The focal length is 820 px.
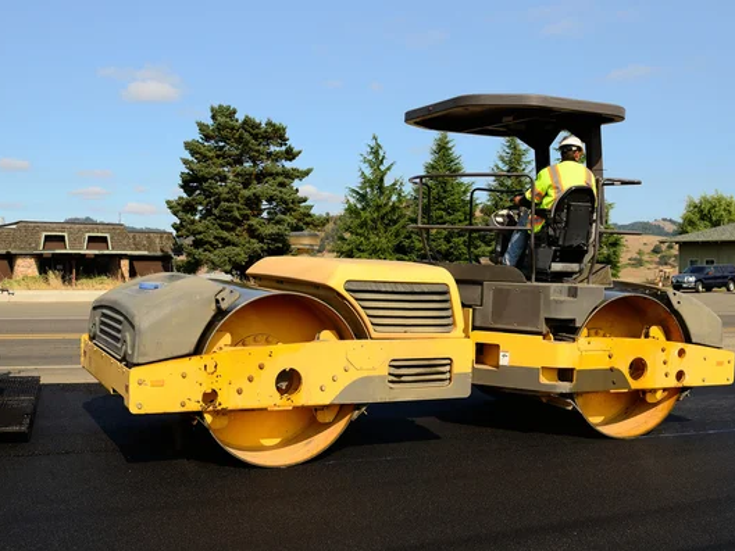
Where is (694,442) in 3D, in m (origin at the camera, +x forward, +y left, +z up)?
(6.43, -2.54, -1.30)

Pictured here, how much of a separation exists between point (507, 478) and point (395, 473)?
72 centimetres

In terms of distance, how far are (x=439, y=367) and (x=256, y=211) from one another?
37002 mm

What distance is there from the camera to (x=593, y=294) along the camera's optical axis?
593cm

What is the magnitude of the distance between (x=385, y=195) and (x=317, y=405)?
92.6 feet

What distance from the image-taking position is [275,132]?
41.9m

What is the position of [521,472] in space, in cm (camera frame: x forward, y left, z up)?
(541, -101, -130)

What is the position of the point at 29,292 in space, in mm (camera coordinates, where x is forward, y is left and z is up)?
(29188, 12070, -595)

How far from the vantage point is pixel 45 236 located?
162 feet

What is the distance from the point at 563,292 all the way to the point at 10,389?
477 cm

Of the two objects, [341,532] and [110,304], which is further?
[110,304]

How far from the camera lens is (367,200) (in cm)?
3363

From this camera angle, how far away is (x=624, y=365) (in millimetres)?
6122

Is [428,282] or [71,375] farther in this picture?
[71,375]

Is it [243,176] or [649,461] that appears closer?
[649,461]

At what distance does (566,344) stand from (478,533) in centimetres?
197

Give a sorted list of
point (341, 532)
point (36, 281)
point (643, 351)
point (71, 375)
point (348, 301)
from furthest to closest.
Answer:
point (36, 281) > point (71, 375) > point (643, 351) > point (348, 301) > point (341, 532)

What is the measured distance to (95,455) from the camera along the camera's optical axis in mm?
5486

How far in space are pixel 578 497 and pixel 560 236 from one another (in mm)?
2055

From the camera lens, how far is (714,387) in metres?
9.06

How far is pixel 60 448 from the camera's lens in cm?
563

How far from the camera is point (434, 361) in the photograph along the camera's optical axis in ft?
17.6

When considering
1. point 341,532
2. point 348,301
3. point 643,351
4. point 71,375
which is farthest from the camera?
point 71,375
